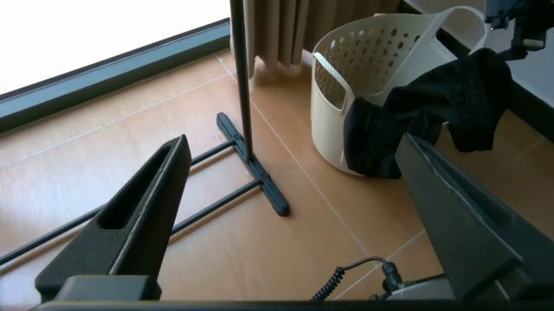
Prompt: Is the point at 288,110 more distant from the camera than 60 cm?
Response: Yes

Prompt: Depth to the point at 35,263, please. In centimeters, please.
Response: Around 78.4 cm.

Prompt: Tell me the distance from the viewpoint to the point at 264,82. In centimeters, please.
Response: The point at 264,82 sits about 110.7 cm away.

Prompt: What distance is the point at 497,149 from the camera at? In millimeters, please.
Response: Its depth is about 968 mm.

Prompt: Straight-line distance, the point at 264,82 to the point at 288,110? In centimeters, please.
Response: Estimated: 15.9 cm.

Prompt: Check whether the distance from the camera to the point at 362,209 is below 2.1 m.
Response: Yes

